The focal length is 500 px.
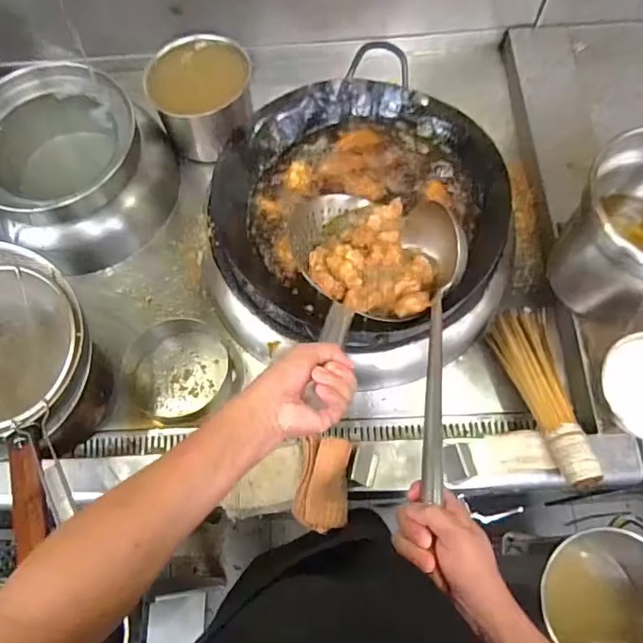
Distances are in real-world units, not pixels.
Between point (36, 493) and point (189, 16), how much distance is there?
3.203ft

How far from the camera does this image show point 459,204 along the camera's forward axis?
810 mm

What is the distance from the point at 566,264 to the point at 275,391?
0.58 metres

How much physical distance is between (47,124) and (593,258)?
93.5cm

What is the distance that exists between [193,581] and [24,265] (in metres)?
1.01

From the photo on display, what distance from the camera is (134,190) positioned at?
0.97 meters

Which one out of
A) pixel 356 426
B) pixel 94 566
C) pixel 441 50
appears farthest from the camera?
pixel 441 50

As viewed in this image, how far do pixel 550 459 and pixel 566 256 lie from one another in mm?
316

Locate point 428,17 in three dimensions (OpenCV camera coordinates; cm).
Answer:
(21.5, -60.7, 116.7)

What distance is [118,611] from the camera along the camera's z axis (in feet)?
1.11

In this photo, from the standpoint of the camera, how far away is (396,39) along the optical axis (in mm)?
1199

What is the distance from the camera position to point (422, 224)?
2.398 ft

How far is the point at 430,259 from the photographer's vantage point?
752 millimetres

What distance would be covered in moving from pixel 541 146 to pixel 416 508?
2.593 ft

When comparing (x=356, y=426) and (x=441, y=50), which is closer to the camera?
(x=356, y=426)

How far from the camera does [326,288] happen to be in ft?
2.34

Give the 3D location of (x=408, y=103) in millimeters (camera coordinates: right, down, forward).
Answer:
(136, -335, 879)

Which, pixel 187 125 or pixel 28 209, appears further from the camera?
pixel 187 125

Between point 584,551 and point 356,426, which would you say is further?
point 584,551

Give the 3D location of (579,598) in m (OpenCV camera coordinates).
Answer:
(0.523, 0.570, 0.969)

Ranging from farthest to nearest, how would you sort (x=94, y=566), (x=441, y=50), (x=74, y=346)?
(x=441, y=50), (x=74, y=346), (x=94, y=566)

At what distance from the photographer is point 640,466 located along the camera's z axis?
761mm

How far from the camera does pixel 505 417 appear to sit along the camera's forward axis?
2.745 ft
